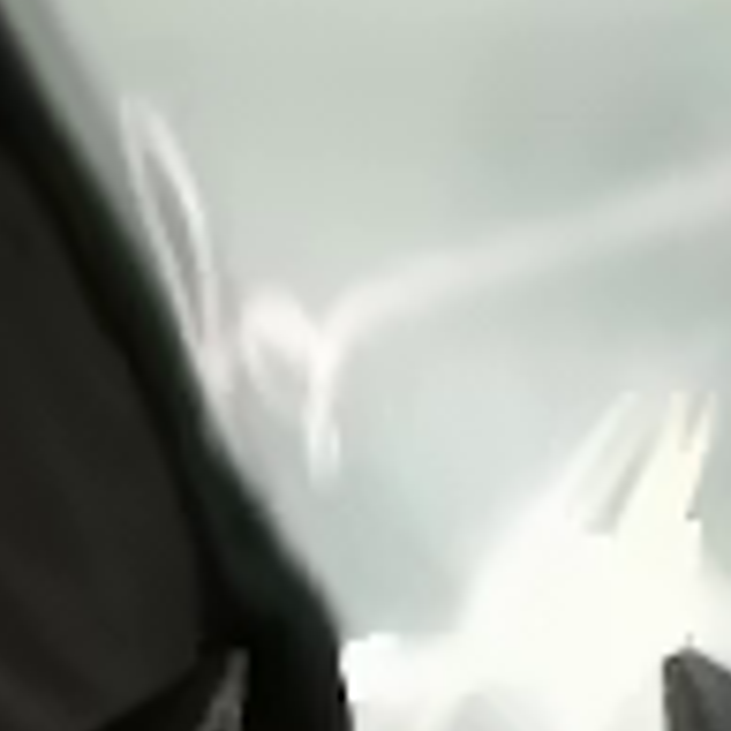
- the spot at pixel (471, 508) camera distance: 20.0 cm
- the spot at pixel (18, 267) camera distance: 21.6 cm
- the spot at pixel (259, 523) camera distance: 22.1 cm
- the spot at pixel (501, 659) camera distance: 21.3 cm
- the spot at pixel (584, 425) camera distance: 18.3 cm
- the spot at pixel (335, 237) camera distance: 18.6 cm
